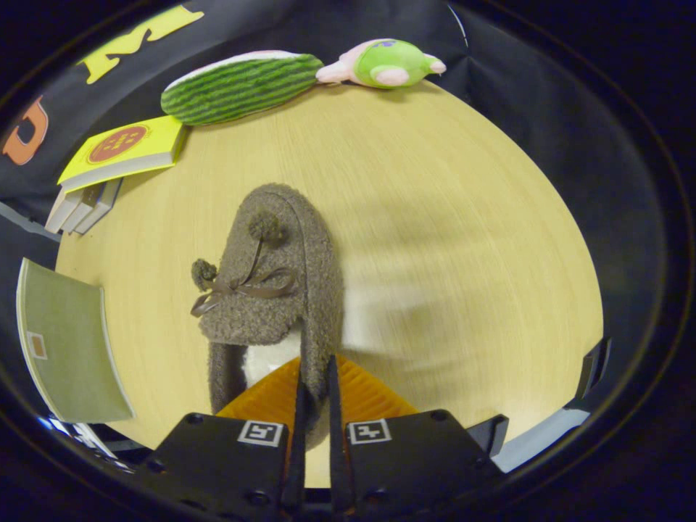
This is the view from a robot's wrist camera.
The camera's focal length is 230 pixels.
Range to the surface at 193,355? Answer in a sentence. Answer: I'd say 7 inches.
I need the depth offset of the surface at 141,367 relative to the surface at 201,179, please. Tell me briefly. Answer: About -4 inches.
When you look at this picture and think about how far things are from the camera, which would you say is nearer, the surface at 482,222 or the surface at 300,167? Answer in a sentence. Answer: The surface at 482,222 is in front.
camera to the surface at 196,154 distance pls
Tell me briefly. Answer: Approximately 11 inches.
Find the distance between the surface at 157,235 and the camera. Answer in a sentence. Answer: The camera is 9 inches from the surface at 157,235.
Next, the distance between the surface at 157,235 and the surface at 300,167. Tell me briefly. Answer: approx 8 inches
